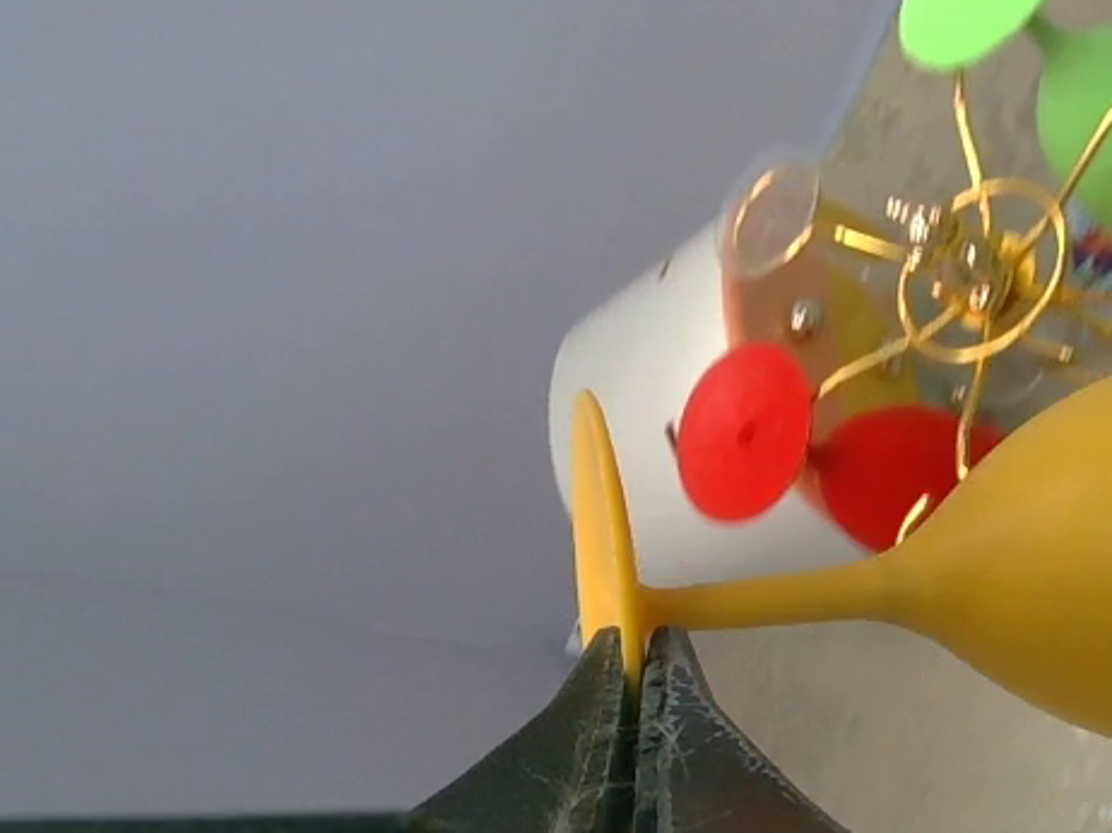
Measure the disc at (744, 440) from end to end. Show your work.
Real span ≈ 7.2 cm
Edges: (744, 345), (744, 518)
Apparent span = 518 − 345 = 173 px
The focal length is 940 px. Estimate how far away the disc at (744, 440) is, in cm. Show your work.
Depth = focal length × real span ÷ apparent span = 940 × 7.2 ÷ 173 = 39.1 cm
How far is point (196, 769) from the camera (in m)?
0.57
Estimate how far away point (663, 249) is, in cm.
82.1
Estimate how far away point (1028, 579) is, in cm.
15.5
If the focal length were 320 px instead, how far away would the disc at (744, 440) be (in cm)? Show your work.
Depth = focal length × real span ÷ apparent span = 320 × 7.2 ÷ 173 = 13.3 cm
